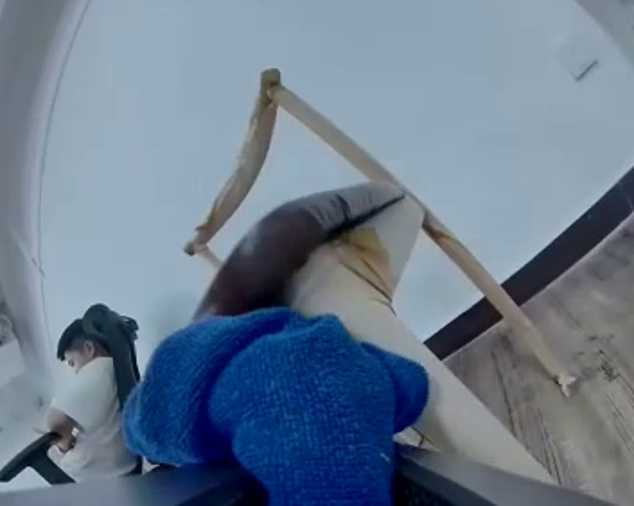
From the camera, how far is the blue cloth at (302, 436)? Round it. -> Looks like 6 centimeters.
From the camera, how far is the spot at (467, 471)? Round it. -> Looks like 6 centimeters.
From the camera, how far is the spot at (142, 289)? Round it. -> Looks like 117 centimeters.
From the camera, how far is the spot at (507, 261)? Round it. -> Looks like 60 centimeters.
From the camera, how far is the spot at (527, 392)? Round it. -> Looks like 36 centimeters.
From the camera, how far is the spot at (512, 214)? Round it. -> Looks like 57 centimeters.
